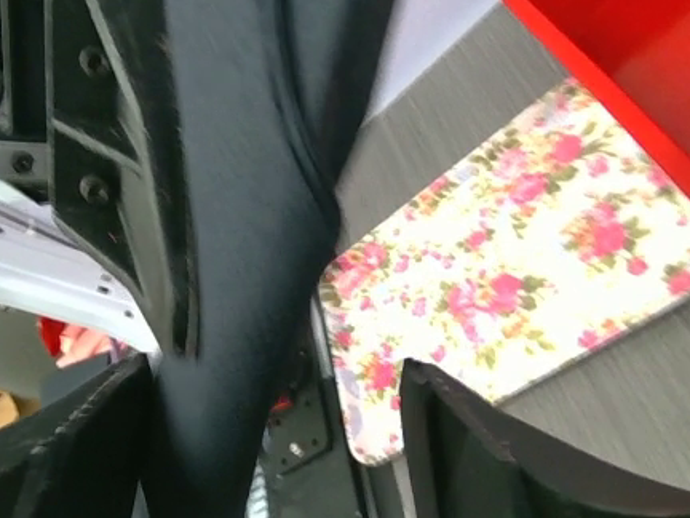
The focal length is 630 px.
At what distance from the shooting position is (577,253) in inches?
17.78

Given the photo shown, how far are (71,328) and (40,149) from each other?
852mm

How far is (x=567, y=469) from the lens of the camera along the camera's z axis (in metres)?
0.08

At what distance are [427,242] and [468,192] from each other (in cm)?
5.4

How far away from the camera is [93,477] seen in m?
0.10

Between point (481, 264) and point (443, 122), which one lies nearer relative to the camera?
point (481, 264)

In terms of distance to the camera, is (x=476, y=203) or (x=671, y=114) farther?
(x=476, y=203)

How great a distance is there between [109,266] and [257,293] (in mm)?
69

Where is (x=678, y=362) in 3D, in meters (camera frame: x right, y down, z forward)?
(0.194, 0.061, 0.378)

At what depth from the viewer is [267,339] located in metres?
0.08

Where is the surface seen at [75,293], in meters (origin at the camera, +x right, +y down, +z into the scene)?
(-0.205, 0.026, 0.459)

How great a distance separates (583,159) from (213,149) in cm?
45.6

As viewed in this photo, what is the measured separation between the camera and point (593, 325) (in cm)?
42.0

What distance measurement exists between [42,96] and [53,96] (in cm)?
2.5

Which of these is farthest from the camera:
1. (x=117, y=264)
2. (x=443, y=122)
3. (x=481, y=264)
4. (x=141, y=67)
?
(x=443, y=122)

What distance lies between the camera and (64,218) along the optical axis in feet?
0.47

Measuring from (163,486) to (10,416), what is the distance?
2.66m

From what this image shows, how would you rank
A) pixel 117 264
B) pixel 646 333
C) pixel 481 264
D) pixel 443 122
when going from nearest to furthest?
pixel 117 264, pixel 646 333, pixel 481 264, pixel 443 122

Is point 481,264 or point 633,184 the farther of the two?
point 481,264

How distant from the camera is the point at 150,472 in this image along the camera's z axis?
4.73 inches

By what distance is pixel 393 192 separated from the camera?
62.5 centimetres

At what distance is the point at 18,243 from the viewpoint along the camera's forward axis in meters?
0.44

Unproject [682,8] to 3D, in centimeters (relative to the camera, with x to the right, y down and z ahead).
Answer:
(24.4, -18.1, 48.7)
